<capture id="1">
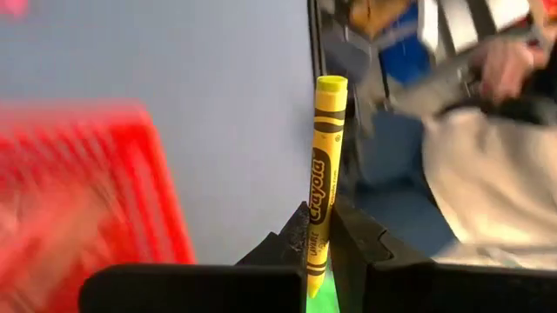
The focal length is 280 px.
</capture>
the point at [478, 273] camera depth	3 cm
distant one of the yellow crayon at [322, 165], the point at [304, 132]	The point at [304, 132]
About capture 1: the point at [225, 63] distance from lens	26 cm
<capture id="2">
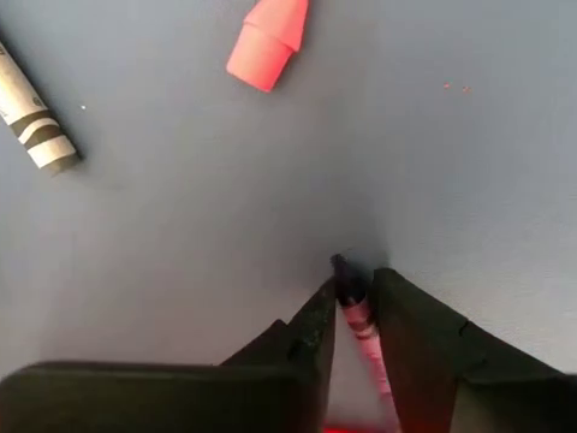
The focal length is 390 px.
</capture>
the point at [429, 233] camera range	9 cm
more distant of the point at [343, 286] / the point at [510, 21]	The point at [343, 286]
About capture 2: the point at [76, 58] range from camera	8 cm
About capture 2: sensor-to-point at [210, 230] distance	9 cm
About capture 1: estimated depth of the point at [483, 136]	60 cm
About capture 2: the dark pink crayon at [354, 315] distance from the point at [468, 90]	6 cm
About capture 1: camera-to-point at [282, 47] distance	32 cm
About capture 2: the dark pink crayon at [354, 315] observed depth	9 cm
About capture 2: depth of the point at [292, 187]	9 cm
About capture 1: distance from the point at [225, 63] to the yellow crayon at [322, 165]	21 cm
